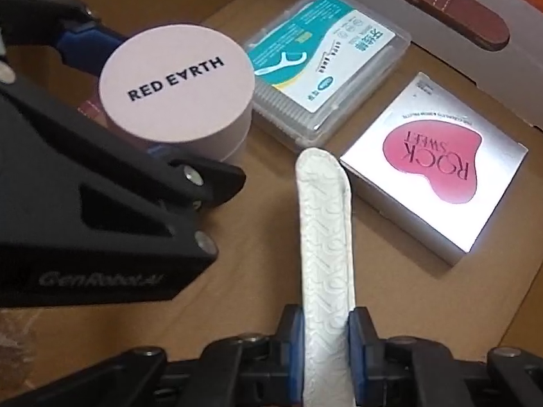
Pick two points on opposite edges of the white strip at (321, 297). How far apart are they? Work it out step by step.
Real size ≈ 1.7 cm
Endpoints: (301, 298), (355, 297)
Apparent size = sqrt((355 - 301)^2 + (298 - 297)^2) = 54 px
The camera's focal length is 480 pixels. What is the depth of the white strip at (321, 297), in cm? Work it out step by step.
Distance = focal length * real size / apparent size = 480 * 1.7 / 54 = 15.1 cm
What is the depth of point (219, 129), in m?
0.15
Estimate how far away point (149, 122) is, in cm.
14.5
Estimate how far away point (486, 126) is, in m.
0.21
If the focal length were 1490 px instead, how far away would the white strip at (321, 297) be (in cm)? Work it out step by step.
Distance = focal length * real size / apparent size = 1490 * 1.7 / 54 = 46.9 cm
